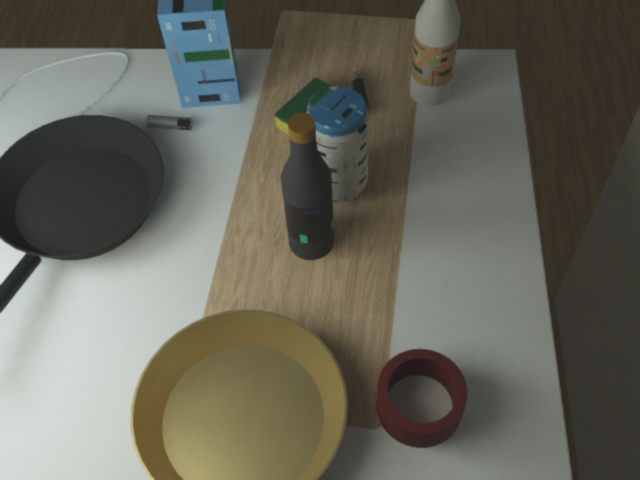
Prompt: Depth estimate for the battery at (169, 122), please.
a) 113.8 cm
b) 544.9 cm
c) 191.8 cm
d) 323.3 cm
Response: a

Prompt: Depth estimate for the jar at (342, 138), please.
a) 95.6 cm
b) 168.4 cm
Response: a

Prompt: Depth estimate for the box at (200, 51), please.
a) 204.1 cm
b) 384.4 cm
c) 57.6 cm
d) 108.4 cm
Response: d

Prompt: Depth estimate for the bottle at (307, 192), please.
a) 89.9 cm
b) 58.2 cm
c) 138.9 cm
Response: a

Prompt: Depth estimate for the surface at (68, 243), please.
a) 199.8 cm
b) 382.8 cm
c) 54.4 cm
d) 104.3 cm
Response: d

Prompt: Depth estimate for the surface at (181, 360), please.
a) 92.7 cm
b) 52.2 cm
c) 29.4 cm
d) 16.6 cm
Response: a

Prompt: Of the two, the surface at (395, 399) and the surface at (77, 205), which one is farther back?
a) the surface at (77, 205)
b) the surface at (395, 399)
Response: a

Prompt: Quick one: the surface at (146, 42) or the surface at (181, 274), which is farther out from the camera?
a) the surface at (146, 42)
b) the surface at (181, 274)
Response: a

